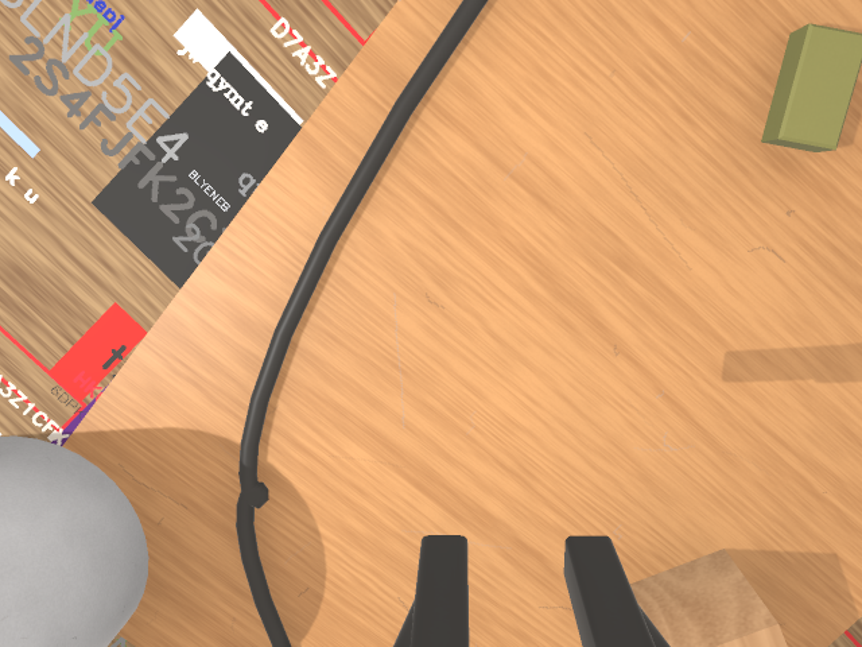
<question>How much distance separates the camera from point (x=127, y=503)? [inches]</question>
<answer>approx. 8.8 inches</answer>
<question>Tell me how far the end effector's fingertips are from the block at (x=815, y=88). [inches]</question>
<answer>approx. 6.3 inches</answer>
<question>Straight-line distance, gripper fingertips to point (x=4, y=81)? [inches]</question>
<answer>approx. 8.4 inches</answer>
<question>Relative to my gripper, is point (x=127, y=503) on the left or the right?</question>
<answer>left</answer>
